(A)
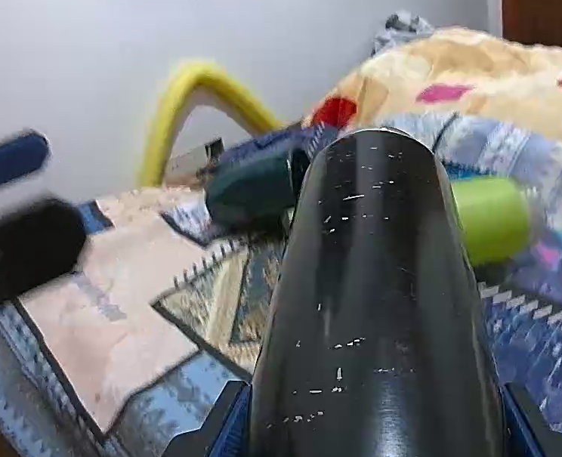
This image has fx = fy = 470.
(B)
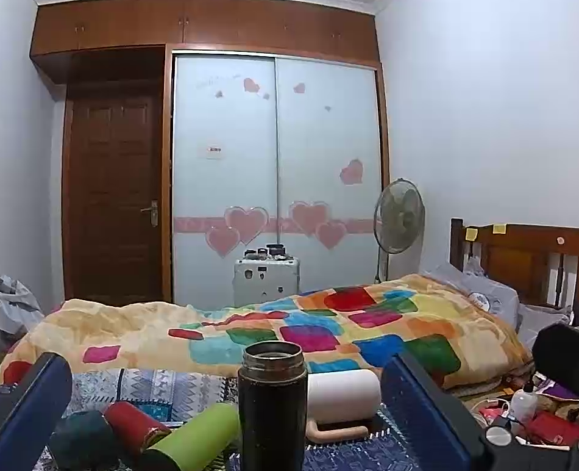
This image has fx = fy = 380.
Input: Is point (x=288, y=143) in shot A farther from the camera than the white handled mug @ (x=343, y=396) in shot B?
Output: Yes.
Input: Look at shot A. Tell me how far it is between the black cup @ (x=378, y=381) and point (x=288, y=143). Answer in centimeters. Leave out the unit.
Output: 79.4
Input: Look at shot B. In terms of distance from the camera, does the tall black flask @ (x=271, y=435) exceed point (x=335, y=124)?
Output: No.
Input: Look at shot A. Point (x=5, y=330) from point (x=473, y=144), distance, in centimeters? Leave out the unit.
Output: 58.2
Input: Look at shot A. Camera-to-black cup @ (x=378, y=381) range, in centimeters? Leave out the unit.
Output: 8.3
